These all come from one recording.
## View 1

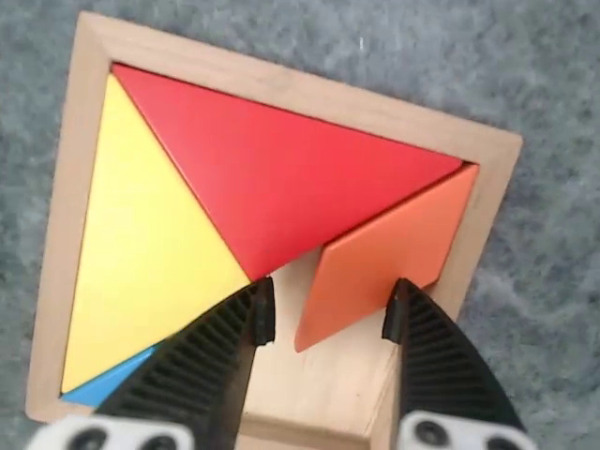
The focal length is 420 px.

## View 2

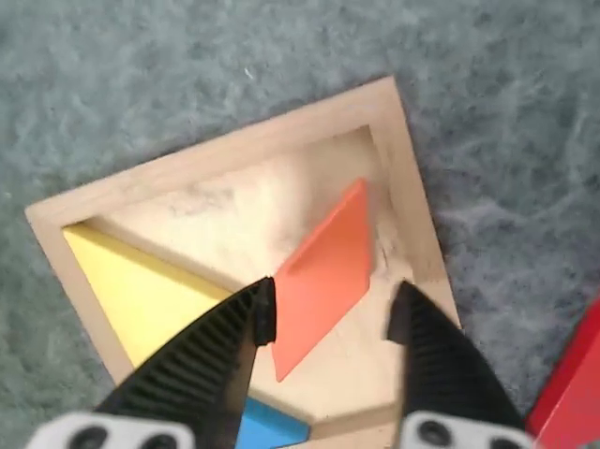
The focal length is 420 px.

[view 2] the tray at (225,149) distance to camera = 12.5 cm
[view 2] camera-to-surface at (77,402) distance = 16.6 cm
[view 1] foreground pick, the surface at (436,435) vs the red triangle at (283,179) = the surface at (436,435)
